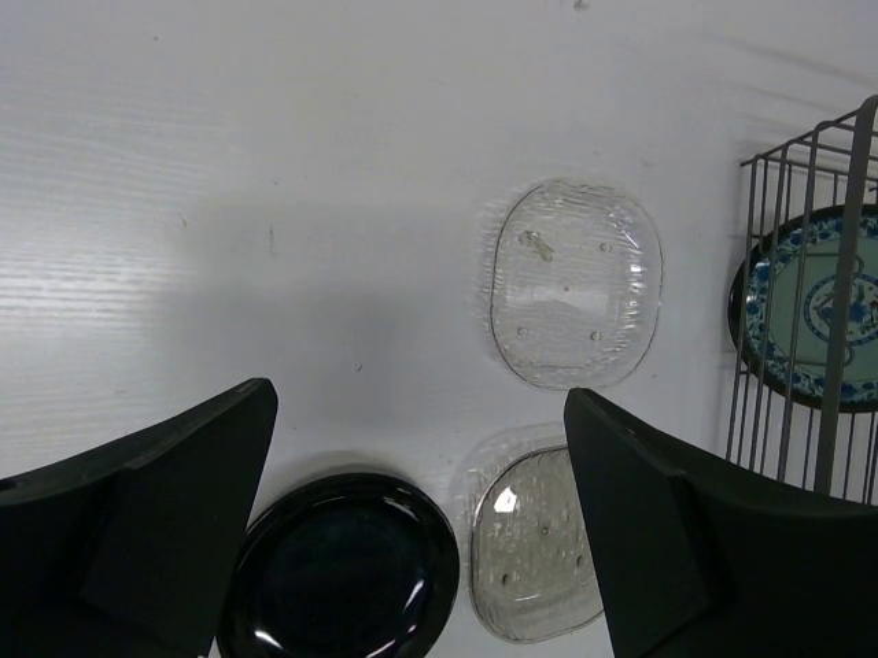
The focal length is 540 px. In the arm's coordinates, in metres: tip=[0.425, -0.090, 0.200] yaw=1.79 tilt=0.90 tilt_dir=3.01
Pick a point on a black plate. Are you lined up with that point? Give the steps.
Black plate: pixel (340, 569)
Where the gripper would land if it went straight down: (306, 345)
Error right in the picture ≈ 0.019 m
Error up in the picture ≈ -0.137 m
Picture right, in the arm's axes = (cos(yaw), sin(yaw)) = (cos(1.79), sin(1.79)) = (-0.217, 0.976)
Picture up, in the arm's axes = (-sin(yaw), cos(yaw)) = (-0.976, -0.217)
Move = error right · picture right + error up · picture up = 0.019 · (-0.217, 0.976) + (-0.137) · (-0.976, -0.217) = (0.130, 0.048) m
Target = tip + move = (0.425, -0.090) + (0.130, 0.048) = (0.555, -0.042) m
Distance to move = √(0.130² + 0.048²) = 0.139 m
Lined up (within 0.02 m)? 0.139 ≥ 0.02, so no
